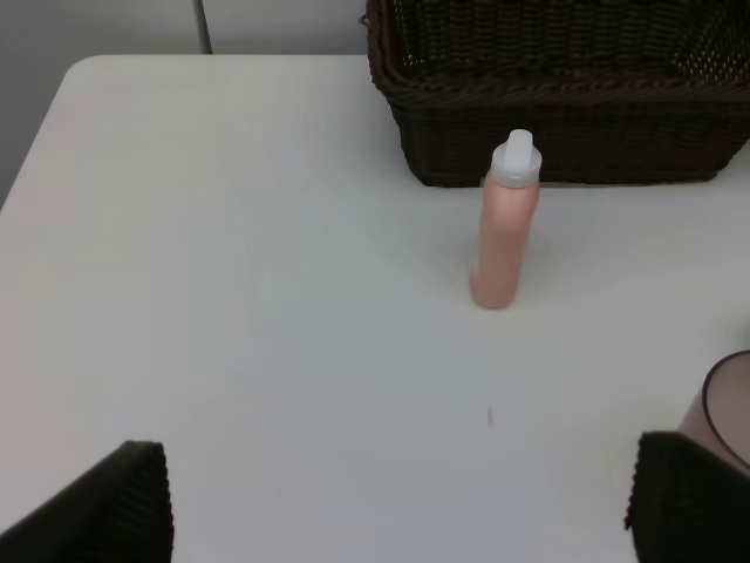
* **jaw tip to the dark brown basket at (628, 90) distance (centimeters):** 39.7
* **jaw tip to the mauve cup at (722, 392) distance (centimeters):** 24.8
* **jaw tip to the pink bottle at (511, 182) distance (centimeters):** 29.1
